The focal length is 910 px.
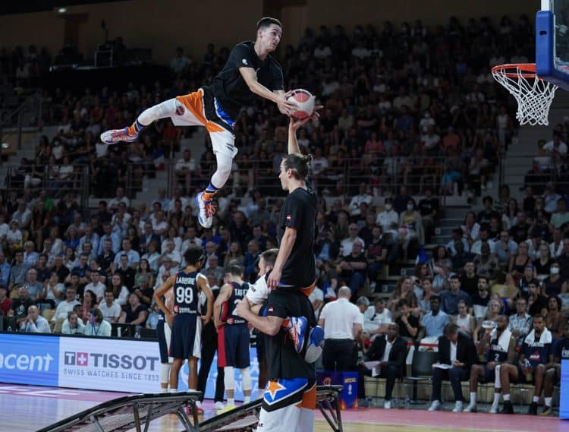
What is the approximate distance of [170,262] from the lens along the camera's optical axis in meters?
17.8

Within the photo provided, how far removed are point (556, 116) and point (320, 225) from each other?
19.1ft

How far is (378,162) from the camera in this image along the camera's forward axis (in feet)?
64.7

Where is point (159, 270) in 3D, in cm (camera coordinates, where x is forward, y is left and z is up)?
(1792, 247, -108)

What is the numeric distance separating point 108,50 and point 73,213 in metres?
7.07

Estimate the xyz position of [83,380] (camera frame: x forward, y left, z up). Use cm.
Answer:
(1562, 347, -284)

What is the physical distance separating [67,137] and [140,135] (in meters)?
2.09

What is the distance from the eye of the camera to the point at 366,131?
2045 cm

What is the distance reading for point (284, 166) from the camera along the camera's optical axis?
644 cm

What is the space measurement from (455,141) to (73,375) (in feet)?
30.0

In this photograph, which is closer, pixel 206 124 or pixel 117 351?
pixel 206 124

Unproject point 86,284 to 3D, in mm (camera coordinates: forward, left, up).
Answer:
(18375, 4027, -1386)

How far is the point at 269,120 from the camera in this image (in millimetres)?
22391

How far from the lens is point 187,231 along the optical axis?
1883 centimetres

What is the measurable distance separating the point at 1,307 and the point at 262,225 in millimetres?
5366

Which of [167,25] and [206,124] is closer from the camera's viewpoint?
[206,124]

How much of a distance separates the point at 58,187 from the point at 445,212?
10204mm

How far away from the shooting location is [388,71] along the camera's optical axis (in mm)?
21562

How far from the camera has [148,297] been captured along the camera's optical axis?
16953mm

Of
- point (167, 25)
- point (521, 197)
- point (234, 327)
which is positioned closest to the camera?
point (234, 327)

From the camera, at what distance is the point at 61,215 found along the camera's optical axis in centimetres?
2162

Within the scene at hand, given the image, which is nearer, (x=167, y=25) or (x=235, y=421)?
(x=235, y=421)

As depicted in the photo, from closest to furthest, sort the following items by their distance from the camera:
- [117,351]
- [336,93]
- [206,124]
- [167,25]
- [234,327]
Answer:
[206,124], [234,327], [117,351], [336,93], [167,25]
